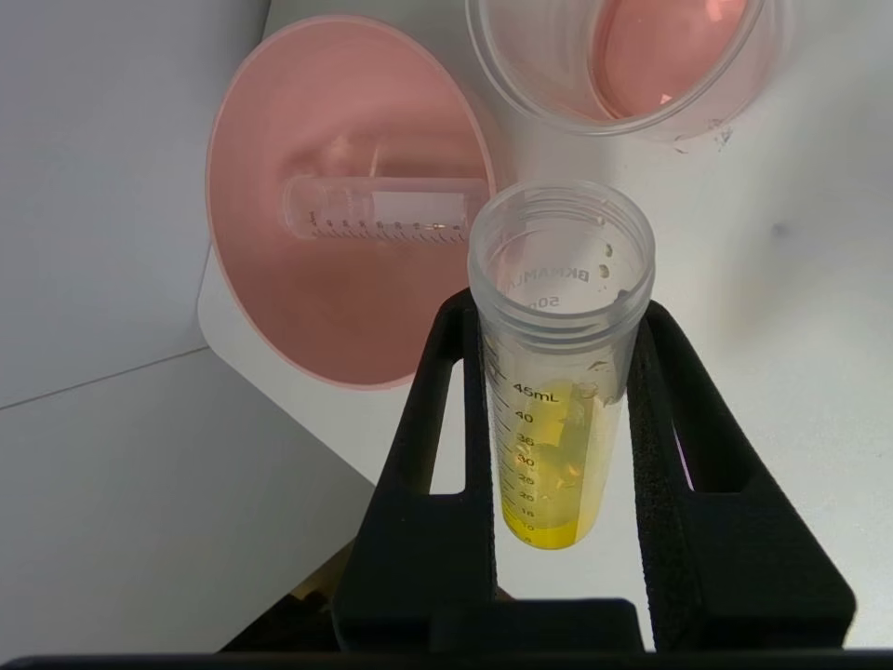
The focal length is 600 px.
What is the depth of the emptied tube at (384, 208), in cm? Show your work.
Actual span ≈ 2.8 cm
Endpoints: (384, 178), (384, 241)
Span in pixels = 241 − 178 = 63 px
Depth = focal length × actual span / span in pixels = 600 × 2.8 / 63 = 26.7 cm
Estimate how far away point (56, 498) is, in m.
0.375
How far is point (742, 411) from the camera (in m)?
0.268
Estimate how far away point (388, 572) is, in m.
0.070
